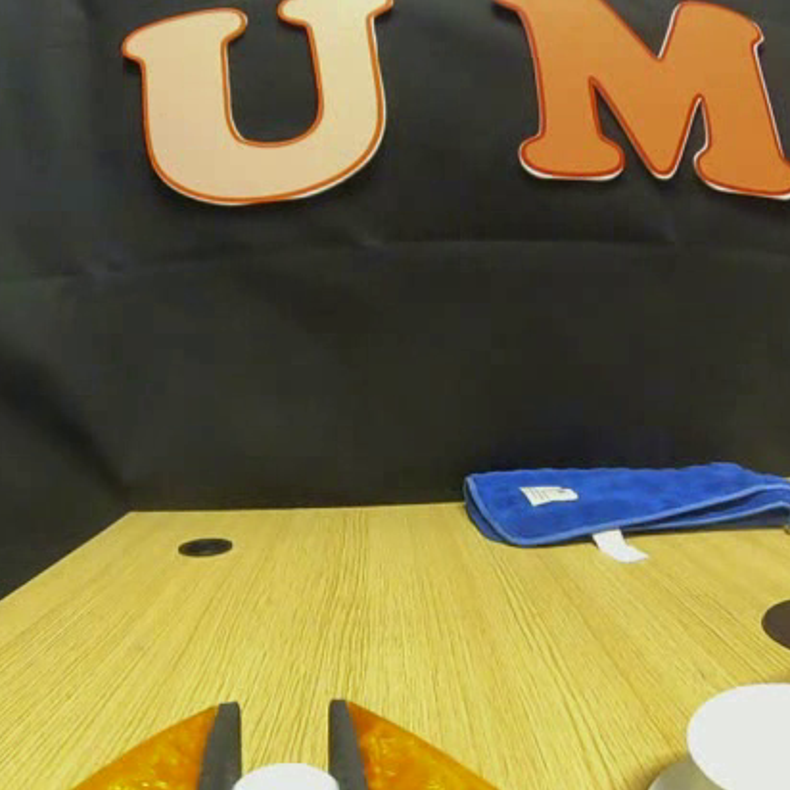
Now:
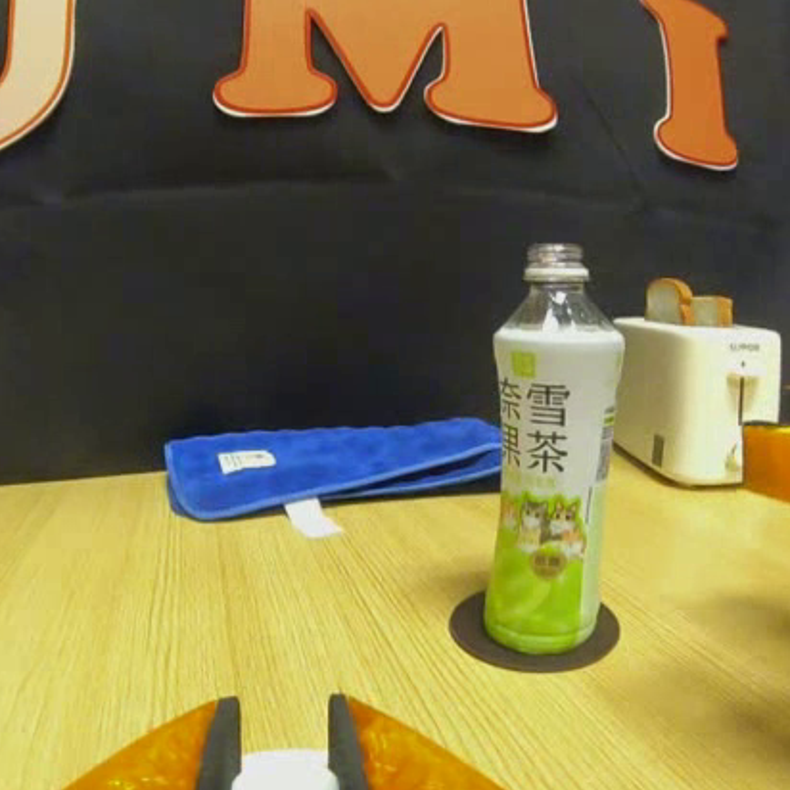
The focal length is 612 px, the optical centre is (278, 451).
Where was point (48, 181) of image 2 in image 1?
[367, 224]
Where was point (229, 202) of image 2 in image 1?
[537, 255]
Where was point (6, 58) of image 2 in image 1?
[318, 102]
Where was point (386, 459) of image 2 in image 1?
[673, 496]
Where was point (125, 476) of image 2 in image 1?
[424, 505]
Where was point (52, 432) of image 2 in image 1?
[364, 460]
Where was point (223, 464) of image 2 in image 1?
[529, 497]
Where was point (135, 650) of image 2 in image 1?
[520, 654]
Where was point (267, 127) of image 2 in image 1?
[567, 188]
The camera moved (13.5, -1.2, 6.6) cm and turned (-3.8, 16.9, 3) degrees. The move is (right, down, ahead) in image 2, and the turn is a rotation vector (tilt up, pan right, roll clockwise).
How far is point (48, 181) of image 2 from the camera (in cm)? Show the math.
Same point in image 1: (367, 224)
Lens distortion: too large to triangulate
Depth ≈ 52.2 cm
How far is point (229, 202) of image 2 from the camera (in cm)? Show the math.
Same point in image 1: (537, 255)
Lens distortion: too large to triangulate
Depth ≈ 56.4 cm
